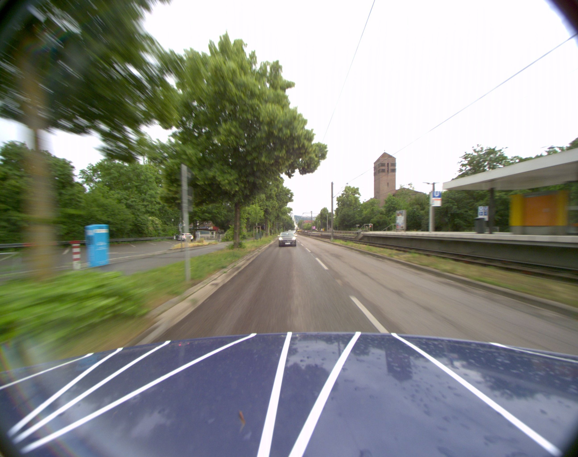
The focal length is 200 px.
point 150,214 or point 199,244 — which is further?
point 150,214

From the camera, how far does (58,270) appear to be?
33.0 ft

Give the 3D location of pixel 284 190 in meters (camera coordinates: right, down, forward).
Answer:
(-0.94, -6.71, 33.98)

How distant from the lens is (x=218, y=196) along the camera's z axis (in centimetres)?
1378

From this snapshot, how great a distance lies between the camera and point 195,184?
10.3 m

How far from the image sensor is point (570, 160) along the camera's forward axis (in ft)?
22.1

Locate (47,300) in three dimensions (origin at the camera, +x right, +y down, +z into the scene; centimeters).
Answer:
(-345, 99, 289)

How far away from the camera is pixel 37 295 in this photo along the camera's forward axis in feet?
9.53

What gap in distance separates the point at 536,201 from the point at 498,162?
37764mm

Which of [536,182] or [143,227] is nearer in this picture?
[536,182]

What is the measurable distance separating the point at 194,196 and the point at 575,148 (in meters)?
63.2

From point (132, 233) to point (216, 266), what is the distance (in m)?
28.7

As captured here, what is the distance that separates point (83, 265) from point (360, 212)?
73.5m

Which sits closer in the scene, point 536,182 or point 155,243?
point 536,182

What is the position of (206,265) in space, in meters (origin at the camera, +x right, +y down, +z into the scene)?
(-3.41, 1.39, 8.25)

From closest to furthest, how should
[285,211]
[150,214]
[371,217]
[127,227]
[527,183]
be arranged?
1. [527,183]
2. [127,227]
3. [150,214]
4. [285,211]
5. [371,217]

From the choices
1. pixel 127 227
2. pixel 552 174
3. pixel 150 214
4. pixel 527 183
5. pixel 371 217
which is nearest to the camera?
pixel 552 174

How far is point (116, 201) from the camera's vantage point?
2674 cm

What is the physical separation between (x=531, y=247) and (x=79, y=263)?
22.8 m

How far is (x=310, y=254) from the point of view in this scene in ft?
44.3

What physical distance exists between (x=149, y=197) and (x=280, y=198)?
24346 mm

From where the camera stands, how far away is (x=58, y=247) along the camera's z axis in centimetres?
1966

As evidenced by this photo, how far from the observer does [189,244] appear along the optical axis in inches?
885
